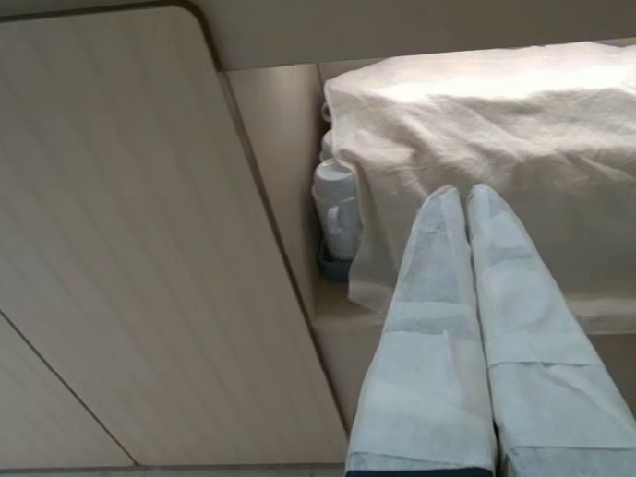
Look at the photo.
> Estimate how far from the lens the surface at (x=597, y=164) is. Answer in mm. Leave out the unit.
719
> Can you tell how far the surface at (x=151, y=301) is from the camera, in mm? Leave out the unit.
817
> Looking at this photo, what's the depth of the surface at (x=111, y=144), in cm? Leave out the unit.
64.5
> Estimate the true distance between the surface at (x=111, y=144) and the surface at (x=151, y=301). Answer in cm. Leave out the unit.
24.7
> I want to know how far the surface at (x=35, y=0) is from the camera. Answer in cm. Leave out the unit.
55.6
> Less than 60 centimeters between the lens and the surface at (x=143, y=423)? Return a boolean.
False
